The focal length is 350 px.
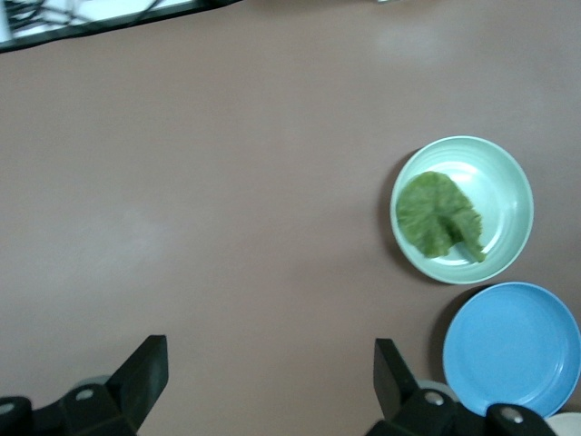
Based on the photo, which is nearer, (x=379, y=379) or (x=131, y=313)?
(x=379, y=379)

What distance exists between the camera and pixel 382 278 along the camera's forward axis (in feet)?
1.60

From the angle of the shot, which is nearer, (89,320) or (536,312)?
(89,320)

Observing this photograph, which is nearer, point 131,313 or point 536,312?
point 131,313

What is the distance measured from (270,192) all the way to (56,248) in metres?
0.29

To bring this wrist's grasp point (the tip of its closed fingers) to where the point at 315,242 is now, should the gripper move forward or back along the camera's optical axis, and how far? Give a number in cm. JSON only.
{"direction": "forward", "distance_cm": 31.6}

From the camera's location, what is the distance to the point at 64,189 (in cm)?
45.6

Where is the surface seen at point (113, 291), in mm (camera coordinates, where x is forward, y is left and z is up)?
(459, 236, -91)

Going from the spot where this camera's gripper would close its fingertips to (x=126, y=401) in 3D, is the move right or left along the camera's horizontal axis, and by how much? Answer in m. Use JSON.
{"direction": "left", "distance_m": 0.045}

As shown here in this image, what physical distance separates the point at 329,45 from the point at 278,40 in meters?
0.07

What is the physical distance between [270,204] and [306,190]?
0.174 feet

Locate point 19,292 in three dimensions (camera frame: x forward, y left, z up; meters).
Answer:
(0.451, 0.354, -0.092)

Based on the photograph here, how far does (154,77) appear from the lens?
1.532 ft

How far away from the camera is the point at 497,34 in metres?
0.50

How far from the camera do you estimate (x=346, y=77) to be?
0.48 metres

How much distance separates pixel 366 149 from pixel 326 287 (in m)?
0.20

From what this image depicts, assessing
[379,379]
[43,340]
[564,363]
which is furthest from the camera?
[564,363]

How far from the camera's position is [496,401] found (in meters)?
0.48

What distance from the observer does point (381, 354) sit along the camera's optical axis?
0.439 ft

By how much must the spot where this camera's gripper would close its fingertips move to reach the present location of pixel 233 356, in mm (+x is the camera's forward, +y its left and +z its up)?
(306, 70, -118)

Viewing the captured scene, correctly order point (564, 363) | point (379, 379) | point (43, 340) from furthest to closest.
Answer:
point (564, 363) > point (43, 340) > point (379, 379)

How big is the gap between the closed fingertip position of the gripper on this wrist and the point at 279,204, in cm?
32.5

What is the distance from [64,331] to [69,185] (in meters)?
0.19

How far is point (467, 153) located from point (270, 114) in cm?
27.4

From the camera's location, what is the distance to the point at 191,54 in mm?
471

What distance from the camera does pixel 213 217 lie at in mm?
470

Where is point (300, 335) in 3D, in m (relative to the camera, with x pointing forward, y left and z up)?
(0.478, -0.009, -0.154)
